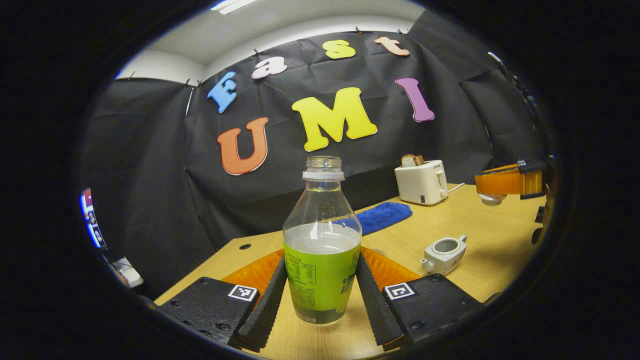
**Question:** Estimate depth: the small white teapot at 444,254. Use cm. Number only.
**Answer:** 12.7

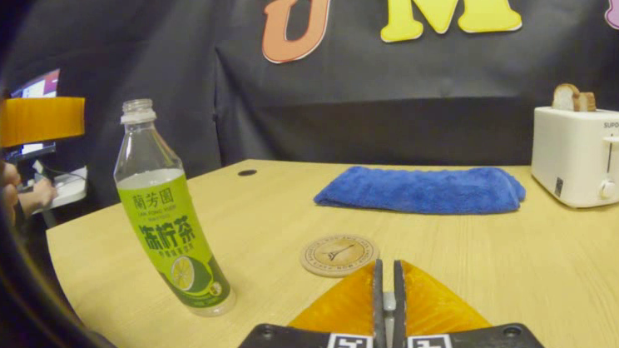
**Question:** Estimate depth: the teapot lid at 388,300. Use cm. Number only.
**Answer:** 10.4

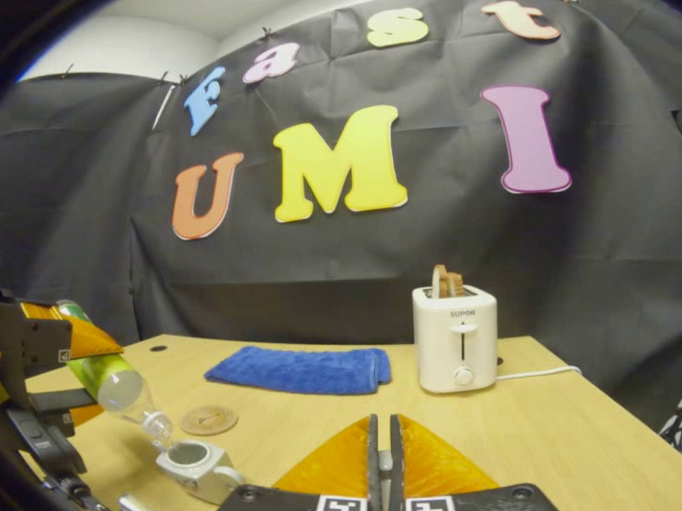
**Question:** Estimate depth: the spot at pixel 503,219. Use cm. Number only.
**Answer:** 54.4

